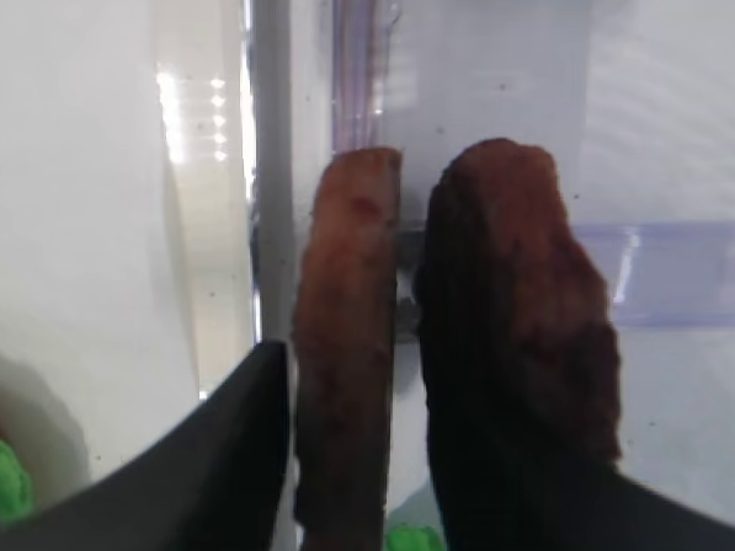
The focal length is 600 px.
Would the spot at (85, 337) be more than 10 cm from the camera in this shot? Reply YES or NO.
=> YES
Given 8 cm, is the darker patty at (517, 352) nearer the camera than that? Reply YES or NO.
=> NO
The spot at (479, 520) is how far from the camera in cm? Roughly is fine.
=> 8
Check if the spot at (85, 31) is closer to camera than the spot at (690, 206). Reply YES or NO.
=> YES
